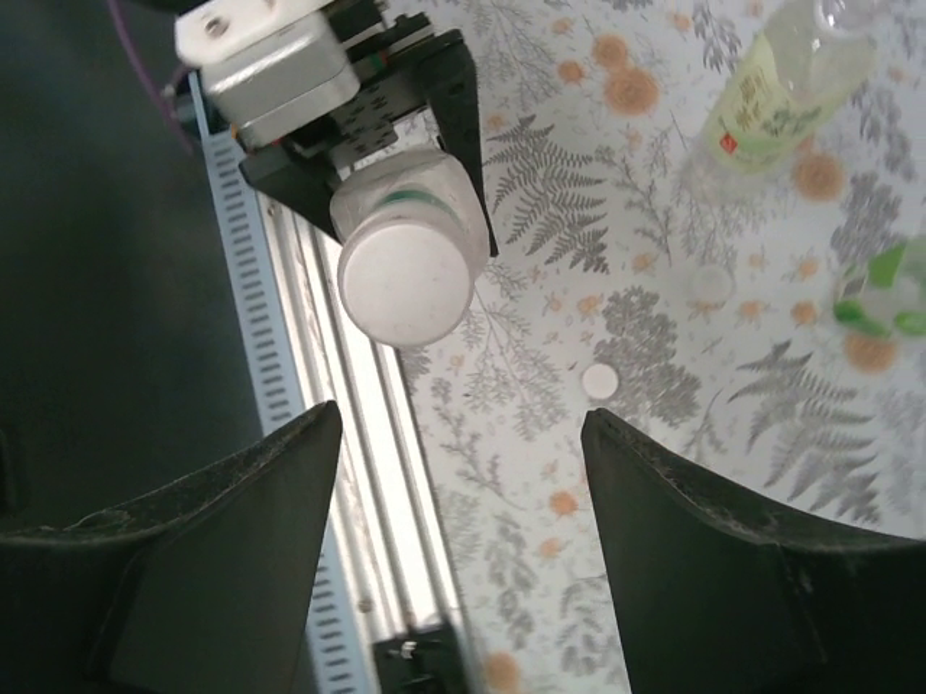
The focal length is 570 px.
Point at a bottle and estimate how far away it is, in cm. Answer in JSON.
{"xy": [808, 58], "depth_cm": 30.5}
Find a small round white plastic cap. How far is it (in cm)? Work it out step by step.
Position in the image: (402, 273)
Endpoints: (339, 284), (472, 284)
Size in the image = 472 - 339 = 133 px
Real size ~ 3.8 cm
Distance = focal length * real size / size in the image = 570 * 3.8 / 133 = 16.3 cm
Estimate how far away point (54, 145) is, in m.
0.547
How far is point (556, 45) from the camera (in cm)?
50.9
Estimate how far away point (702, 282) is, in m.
0.464
